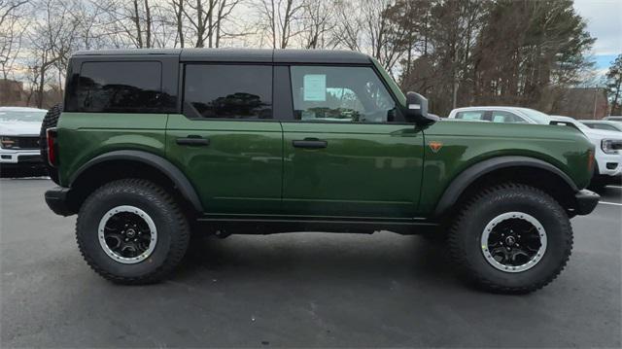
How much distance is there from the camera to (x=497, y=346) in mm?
2613

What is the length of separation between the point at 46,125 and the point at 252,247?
2343 mm

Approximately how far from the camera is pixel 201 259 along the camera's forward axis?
4164mm

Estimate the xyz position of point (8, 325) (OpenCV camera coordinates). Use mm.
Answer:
(-2081, 1035, 2807)

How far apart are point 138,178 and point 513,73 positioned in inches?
1214

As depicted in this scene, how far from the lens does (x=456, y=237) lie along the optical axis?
3.37 meters

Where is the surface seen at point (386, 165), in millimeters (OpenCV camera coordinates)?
(613, -71, 3322)

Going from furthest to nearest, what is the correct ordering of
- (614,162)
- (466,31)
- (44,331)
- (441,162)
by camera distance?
(466,31) > (614,162) > (441,162) > (44,331)

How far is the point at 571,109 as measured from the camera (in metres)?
33.4

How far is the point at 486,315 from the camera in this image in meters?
3.03

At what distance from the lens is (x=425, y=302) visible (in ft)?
10.6

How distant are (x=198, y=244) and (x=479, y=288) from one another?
2966mm

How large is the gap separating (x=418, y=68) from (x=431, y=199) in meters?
25.6

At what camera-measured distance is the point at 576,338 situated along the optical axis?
2.72 m

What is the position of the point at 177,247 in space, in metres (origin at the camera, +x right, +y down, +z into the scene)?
(-1.12, 0.61, 3.44)

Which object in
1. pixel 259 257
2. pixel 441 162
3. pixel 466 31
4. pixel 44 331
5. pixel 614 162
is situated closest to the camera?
pixel 44 331

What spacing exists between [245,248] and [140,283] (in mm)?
1288

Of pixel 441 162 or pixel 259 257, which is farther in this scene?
pixel 259 257

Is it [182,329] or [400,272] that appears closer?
[182,329]

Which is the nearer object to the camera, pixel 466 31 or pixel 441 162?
pixel 441 162

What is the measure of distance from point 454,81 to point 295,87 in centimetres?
2689

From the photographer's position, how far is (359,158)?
331 cm

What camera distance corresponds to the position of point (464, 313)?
10.0ft
